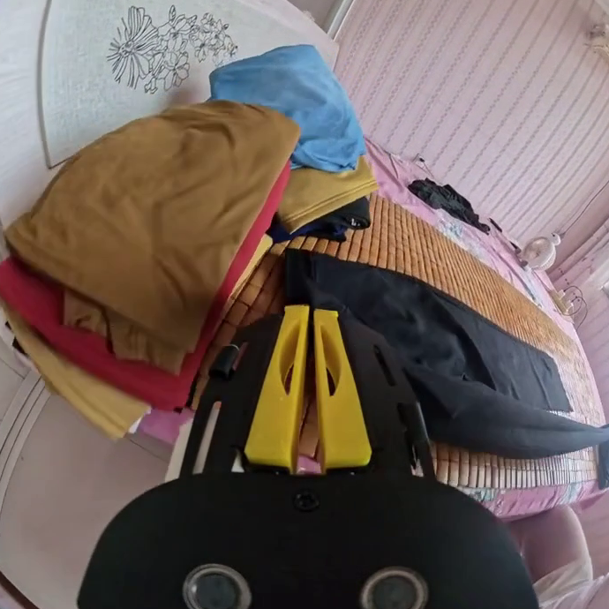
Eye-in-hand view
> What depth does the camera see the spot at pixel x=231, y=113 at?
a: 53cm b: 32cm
b
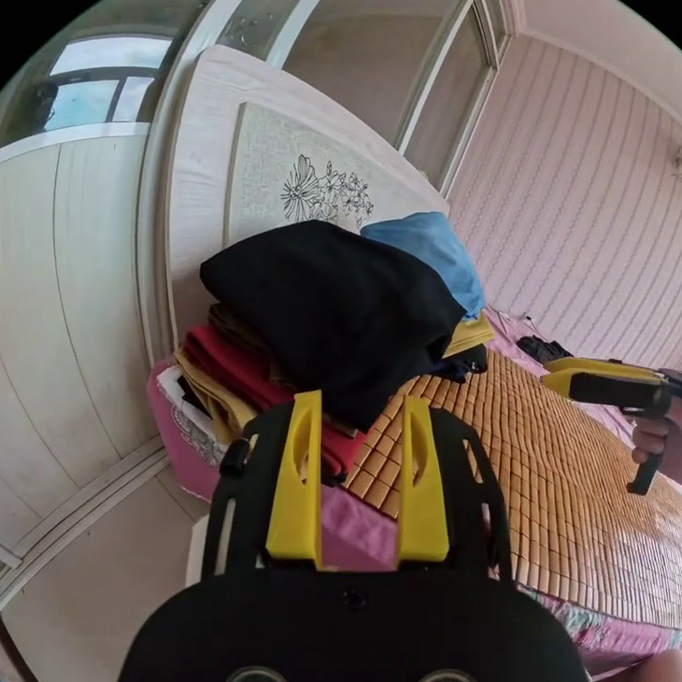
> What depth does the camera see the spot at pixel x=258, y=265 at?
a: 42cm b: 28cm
a
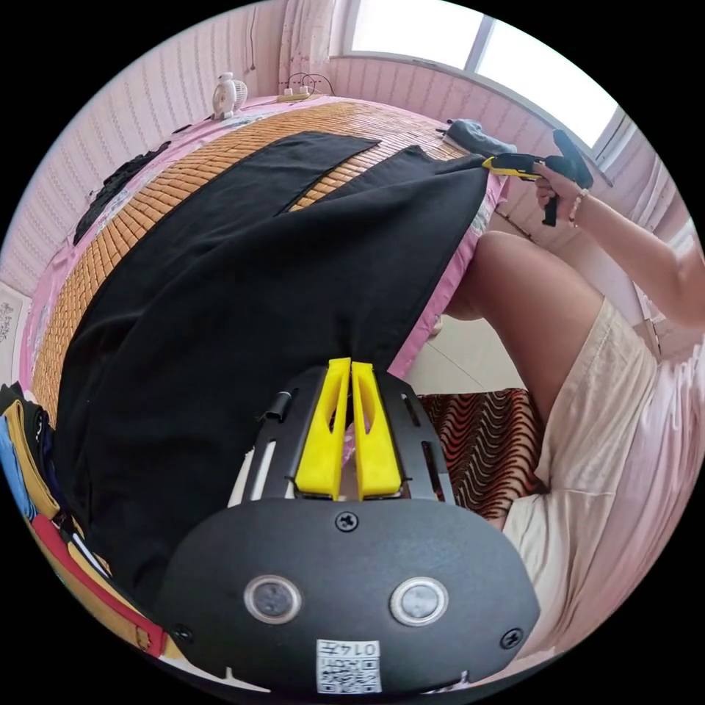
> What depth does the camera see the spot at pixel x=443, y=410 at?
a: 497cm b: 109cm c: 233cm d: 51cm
d
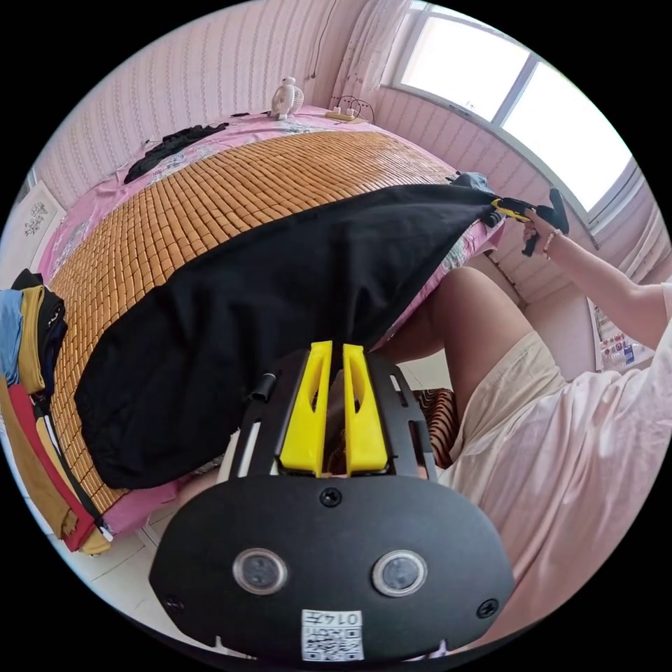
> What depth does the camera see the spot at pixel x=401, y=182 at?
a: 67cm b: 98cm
a
